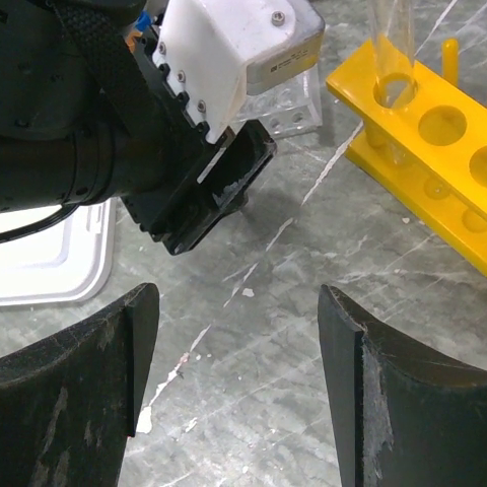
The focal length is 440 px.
Estimate the left/right move needed to align the gripper with the lid @ (48, 268). Answer in a sentence.
The sideways correction needed to align the end effector with the lid @ (48, 268) is 0.175 metres left.

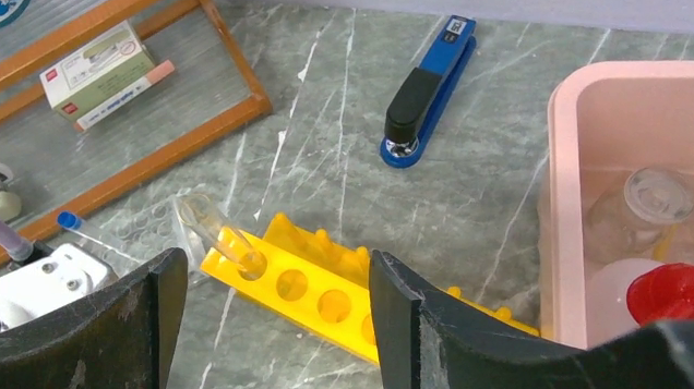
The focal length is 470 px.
Estimate the left/right move needed to align the gripper with the blue stapler. Answer in a sentence.
The sideways correction needed to align the end effector with the blue stapler is 0.110 metres right.

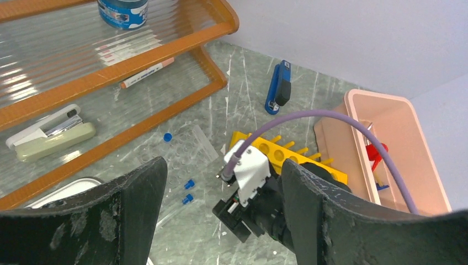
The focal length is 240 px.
Estimate the left/right move needed to align the gripper with the small blue-capped vial @ (189, 198). Answer in a sentence.
The sideways correction needed to align the end effector with the small blue-capped vial @ (189, 198) is 0.074 metres left.

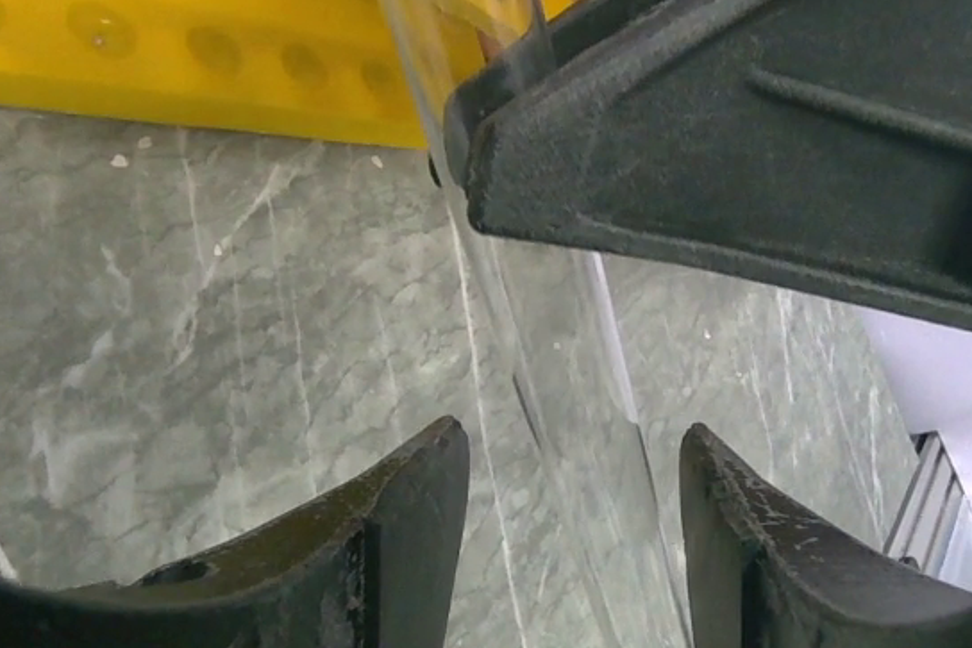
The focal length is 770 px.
Estimate the left/right move needed to align the gripper with the yellow tube rack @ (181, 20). Answer in a sentence.
The sideways correction needed to align the end effector with the yellow tube rack is 0.124 metres left.

